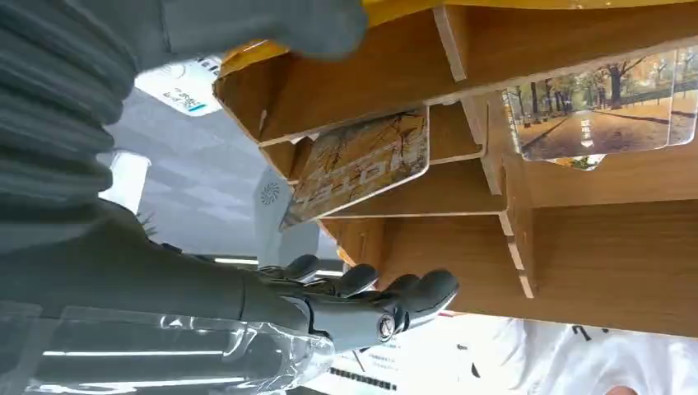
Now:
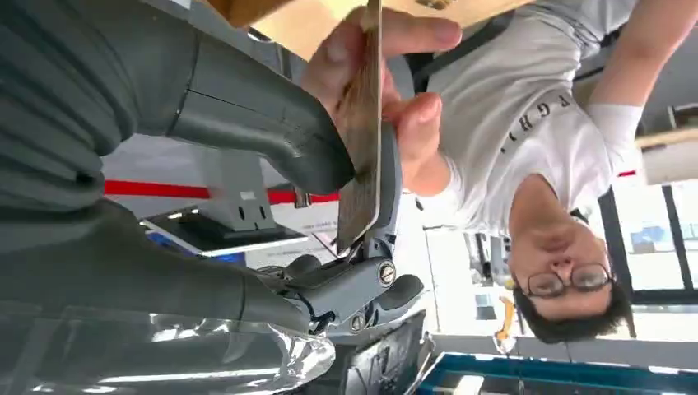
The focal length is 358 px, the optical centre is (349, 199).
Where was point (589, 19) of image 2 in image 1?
out of view
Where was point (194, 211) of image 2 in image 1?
hidden
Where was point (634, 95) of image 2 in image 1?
out of view
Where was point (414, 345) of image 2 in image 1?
out of view
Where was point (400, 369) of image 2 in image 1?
out of view
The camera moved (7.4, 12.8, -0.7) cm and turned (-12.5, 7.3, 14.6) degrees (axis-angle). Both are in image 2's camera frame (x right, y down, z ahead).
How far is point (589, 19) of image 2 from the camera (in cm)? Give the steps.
Match in image 1: out of view, so can't triangulate
Depth ~ 80.3 cm
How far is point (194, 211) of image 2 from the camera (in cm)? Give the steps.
Match in image 1: hidden, so can't triangulate
Depth ~ 131.9 cm
